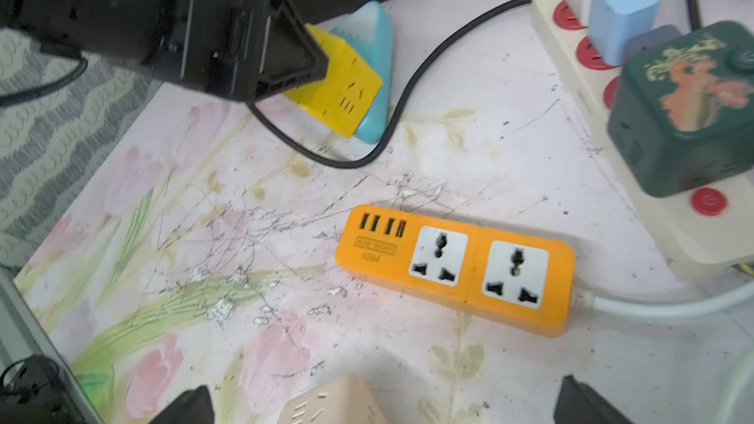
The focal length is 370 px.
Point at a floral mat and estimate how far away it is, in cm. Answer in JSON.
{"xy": [257, 243], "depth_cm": 35.6}
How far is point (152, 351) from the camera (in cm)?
34.4
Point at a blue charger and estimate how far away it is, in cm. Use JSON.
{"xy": [623, 10], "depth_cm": 23.0}
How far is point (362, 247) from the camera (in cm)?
27.4
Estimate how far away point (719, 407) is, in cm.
16.5
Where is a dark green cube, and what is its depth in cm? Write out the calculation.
Location: (708, 101)
Opposite edges: (680, 35), (731, 176)
Size in pixels = √((731 − 680)² + (176 − 35)²) = 150 px
Actual size ≈ 7.5 cm
Depth = focal length × actual size ÷ size in pixels = 370 × 7.5 ÷ 150 = 18.5 cm
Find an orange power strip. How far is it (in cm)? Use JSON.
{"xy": [455, 268], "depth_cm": 24.1}
